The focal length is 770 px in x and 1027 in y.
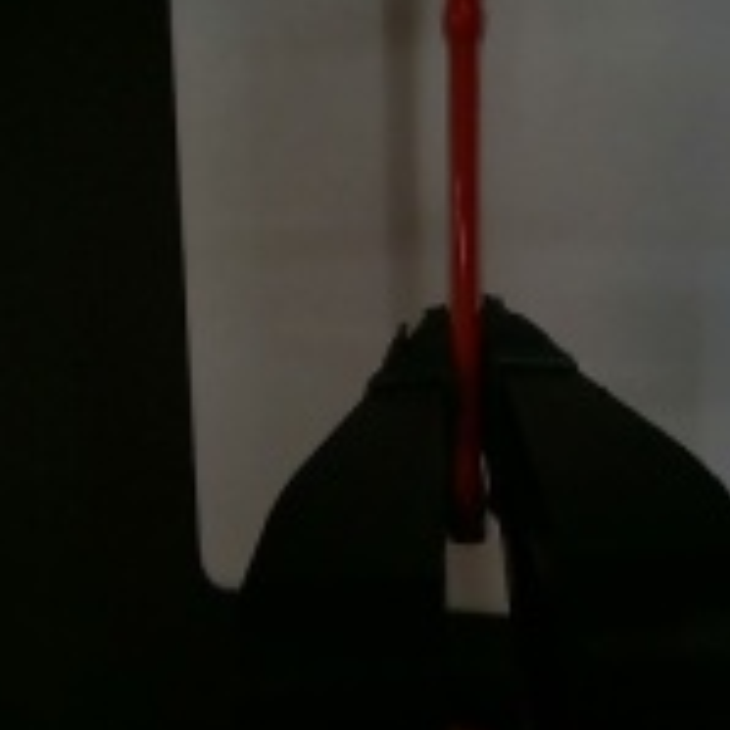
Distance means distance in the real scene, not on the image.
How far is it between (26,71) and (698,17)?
0.631 feet

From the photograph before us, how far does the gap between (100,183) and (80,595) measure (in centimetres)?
9.9

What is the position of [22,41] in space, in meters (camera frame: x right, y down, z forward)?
(-0.104, -0.074, 0.235)

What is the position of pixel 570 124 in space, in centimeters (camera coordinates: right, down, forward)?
(5.1, -4.4, 18.4)

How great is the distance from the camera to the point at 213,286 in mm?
223

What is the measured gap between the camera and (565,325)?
7.53 inches

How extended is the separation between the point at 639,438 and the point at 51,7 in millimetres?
205

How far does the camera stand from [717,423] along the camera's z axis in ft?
0.598

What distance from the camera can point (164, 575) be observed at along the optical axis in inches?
9.58

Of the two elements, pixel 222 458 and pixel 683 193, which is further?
pixel 222 458

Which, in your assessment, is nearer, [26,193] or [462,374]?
[462,374]

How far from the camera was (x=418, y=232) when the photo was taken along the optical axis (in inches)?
7.90

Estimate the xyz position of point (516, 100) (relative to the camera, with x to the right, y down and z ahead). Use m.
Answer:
(0.038, -0.050, 0.187)

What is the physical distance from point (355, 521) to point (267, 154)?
142 mm

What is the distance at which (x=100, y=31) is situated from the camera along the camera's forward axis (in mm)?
225

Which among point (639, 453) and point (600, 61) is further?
point (600, 61)

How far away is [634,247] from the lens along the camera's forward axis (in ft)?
0.600

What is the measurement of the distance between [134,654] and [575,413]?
0.626 ft

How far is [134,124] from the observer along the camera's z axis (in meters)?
0.225

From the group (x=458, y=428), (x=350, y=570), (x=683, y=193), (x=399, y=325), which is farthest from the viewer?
(x=399, y=325)

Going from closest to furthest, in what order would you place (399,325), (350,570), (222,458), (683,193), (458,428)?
(350,570), (458,428), (683,193), (399,325), (222,458)

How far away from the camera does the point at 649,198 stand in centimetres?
18.0
